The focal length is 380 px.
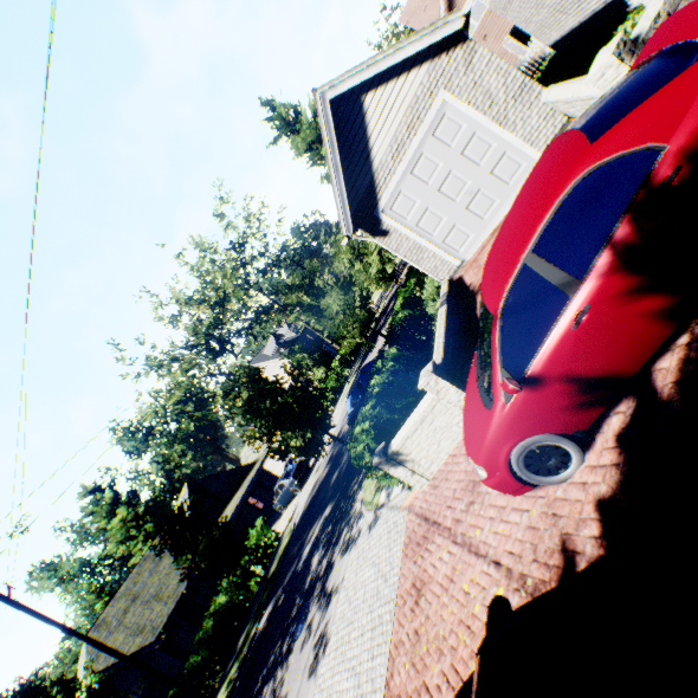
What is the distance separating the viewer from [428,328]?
17.0 meters

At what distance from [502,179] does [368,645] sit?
37.0ft

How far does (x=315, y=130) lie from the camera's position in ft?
76.8

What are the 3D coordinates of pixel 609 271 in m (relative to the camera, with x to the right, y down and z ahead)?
(2.09, -0.62, 2.98)

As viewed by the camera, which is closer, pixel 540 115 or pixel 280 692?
pixel 540 115

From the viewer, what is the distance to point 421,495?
8704 mm

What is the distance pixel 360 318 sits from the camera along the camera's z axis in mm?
19343

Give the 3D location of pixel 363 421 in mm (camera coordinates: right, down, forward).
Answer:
(433, 2042, 10758)

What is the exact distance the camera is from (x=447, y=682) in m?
4.77

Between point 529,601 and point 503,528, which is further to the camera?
point 503,528

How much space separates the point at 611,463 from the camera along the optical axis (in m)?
3.52

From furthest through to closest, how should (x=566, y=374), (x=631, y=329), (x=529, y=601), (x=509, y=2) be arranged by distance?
(x=509, y=2), (x=566, y=374), (x=631, y=329), (x=529, y=601)

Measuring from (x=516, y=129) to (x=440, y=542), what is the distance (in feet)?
31.4

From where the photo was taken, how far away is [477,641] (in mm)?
4512

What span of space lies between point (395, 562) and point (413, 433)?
2.98 metres

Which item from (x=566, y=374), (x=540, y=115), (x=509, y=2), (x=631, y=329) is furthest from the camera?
(x=509, y=2)

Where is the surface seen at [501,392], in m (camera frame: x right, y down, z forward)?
(1.55, 0.43, 3.83)

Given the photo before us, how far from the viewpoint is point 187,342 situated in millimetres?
29852

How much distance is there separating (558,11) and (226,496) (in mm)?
36920

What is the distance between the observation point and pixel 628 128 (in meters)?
2.69

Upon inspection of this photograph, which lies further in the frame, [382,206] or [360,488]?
[360,488]

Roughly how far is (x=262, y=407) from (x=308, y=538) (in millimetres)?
7752

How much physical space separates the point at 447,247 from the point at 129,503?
6891 cm
